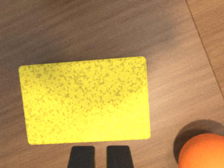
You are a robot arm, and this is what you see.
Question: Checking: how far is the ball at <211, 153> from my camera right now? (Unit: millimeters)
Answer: 174 mm

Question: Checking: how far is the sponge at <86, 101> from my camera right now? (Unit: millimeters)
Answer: 187 mm

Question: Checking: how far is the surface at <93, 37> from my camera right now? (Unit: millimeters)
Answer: 214 mm

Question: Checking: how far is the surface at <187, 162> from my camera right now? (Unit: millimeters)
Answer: 184 mm

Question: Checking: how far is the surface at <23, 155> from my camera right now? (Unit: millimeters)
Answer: 234 mm

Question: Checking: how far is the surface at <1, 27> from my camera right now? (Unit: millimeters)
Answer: 218 mm

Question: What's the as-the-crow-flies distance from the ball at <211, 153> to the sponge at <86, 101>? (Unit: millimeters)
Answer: 110 mm

